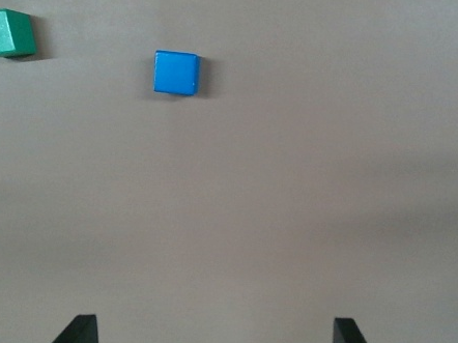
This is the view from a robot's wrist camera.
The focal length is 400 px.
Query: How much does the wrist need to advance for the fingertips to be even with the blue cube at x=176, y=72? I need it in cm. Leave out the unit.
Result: 34.4
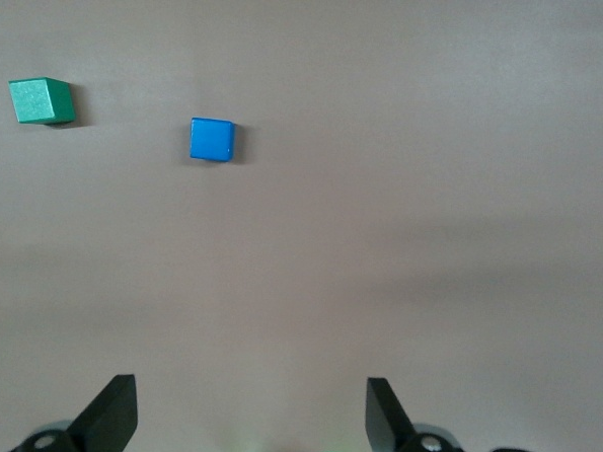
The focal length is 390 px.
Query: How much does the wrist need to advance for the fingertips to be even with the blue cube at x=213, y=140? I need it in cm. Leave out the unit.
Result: 34.7
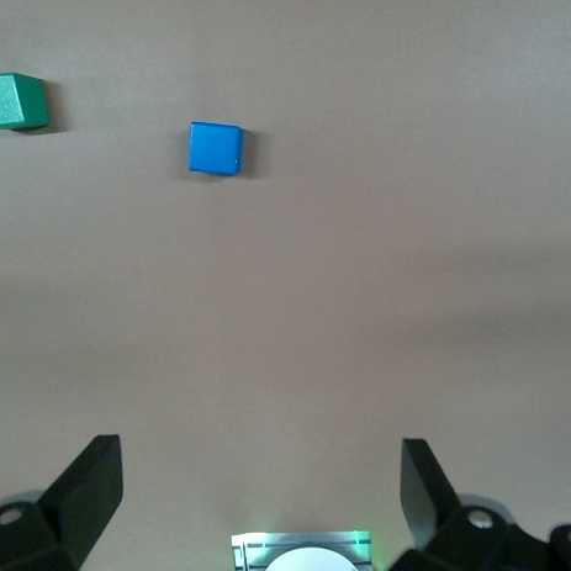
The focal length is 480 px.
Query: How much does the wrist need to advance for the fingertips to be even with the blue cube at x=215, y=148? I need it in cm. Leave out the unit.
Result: 34.6
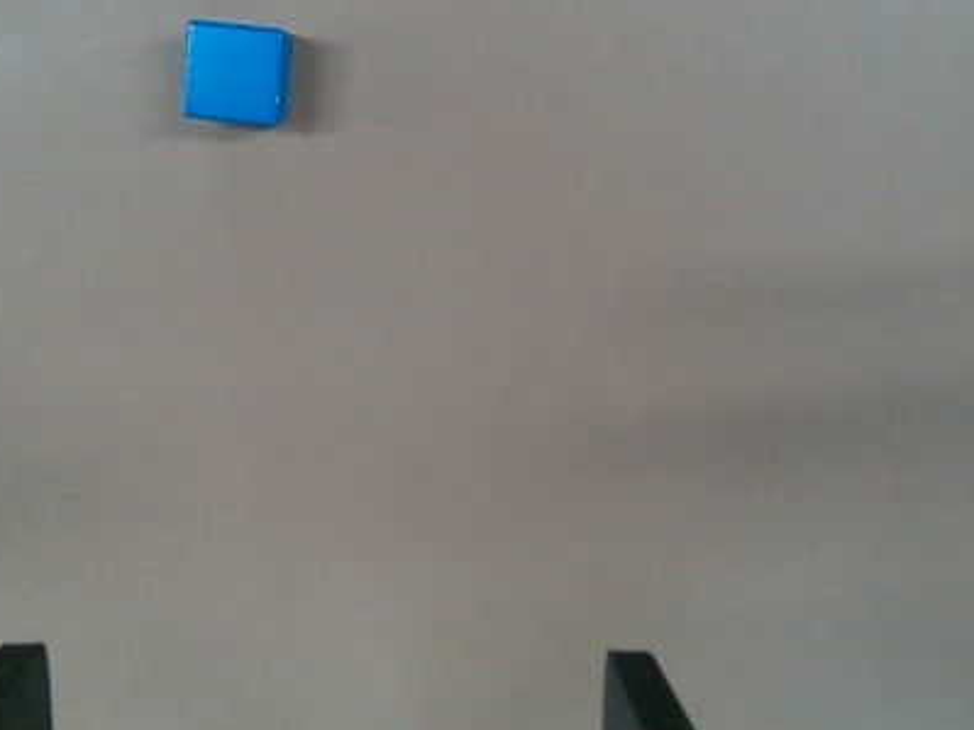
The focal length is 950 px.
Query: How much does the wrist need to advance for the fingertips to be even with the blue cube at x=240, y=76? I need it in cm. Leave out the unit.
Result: 34.4
